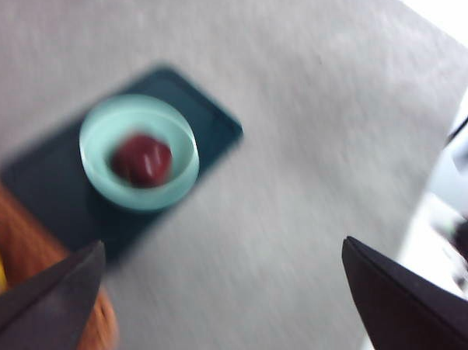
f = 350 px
- Which direction in the image, down or up, should the teal bowl @ column 121, row 116 be moved toward the dark tray @ column 47, row 179?
- down
- Assuming the camera doesn't move, which way should the dark tray @ column 47, row 179 be pushed sideways so it sits in the horizontal centre of the image?
- right
- Where is the basket @ column 28, row 249 relative to the teal bowl @ column 121, row 116 in the image, left or right?
- left
